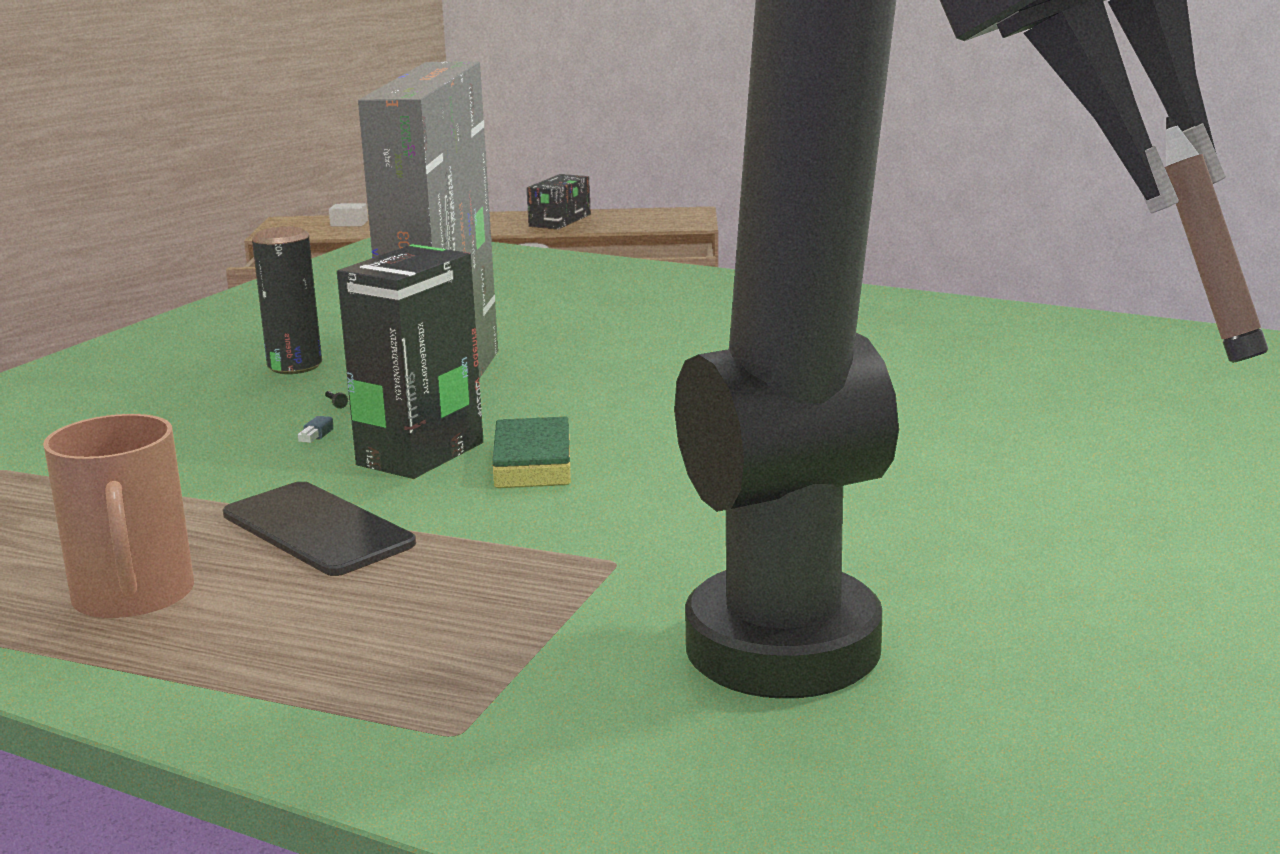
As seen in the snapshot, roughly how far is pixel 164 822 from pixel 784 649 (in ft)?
5.651

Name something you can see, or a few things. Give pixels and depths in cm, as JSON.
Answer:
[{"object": "mug", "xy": [120, 514], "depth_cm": 99.4}, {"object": "phone", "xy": [319, 528], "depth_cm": 115.5}]

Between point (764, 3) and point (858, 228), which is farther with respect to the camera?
point (858, 228)

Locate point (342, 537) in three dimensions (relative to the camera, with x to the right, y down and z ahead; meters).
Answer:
(-0.215, 0.080, 1.139)

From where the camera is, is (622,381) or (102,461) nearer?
(102,461)

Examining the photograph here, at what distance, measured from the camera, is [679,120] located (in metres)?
4.147

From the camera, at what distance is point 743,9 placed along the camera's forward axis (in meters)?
3.885

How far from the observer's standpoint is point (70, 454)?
1.069 meters

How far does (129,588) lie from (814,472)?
1.474 feet

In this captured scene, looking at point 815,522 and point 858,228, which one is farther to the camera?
point 815,522

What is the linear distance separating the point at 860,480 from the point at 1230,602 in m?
0.286

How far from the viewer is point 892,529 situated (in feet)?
3.757

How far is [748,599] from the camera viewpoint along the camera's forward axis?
0.939 metres

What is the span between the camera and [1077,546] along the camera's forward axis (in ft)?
3.642

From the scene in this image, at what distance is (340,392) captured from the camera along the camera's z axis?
1.461 m

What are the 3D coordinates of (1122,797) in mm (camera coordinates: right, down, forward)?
(253, 194, 826)

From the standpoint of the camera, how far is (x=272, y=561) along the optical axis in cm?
112.4

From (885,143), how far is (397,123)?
2561mm
